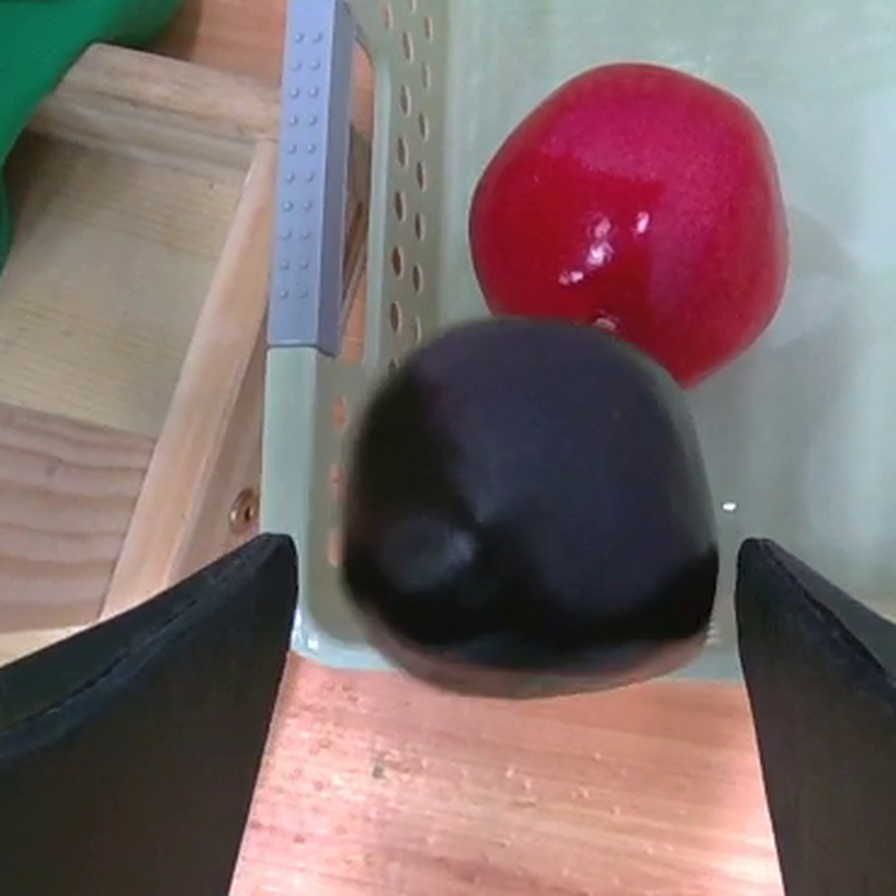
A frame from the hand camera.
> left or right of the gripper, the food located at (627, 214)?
right
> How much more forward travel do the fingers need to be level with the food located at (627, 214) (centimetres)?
8.7 cm
